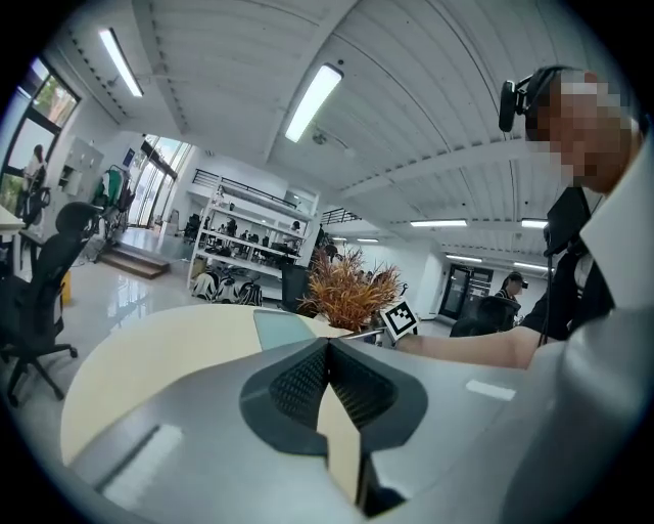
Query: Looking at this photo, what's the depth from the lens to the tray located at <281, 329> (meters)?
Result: 0.63 m
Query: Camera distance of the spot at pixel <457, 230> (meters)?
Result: 3.28 m
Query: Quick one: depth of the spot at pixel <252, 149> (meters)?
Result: 2.68 m
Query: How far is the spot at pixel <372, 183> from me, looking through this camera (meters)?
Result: 2.74 m
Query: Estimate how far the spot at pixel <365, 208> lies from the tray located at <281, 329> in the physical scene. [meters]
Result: 4.11 m
